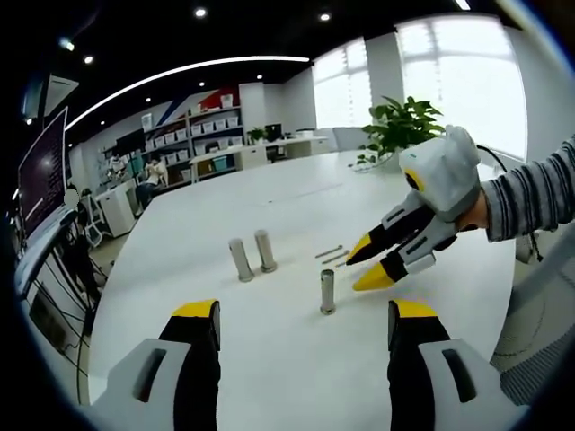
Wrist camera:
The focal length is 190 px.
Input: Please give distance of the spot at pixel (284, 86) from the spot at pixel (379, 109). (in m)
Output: 5.224 metres
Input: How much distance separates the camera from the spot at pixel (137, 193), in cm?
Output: 254.3 centimetres
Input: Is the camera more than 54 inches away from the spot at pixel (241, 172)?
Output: No
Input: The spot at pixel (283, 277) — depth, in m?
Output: 0.273 metres
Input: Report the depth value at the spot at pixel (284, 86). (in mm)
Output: 4604 millimetres
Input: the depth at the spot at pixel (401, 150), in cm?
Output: 73.7 centimetres
